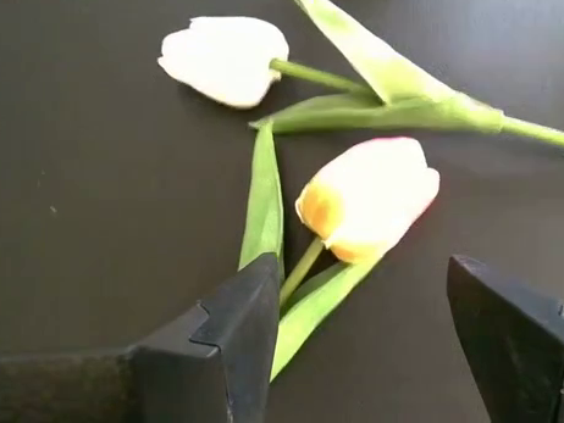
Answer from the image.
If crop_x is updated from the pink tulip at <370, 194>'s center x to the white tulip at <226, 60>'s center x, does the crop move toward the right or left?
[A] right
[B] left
B
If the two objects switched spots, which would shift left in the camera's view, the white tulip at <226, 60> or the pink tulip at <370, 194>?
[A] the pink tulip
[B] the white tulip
A
